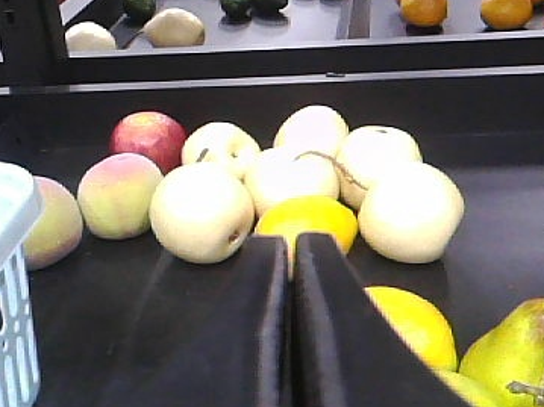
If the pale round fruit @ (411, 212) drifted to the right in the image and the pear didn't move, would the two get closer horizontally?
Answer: Yes.
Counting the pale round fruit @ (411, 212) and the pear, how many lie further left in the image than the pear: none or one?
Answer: One.
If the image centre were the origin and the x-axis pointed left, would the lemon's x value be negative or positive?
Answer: Negative.
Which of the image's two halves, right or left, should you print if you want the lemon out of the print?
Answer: Left.
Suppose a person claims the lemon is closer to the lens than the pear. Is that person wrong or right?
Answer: Right.
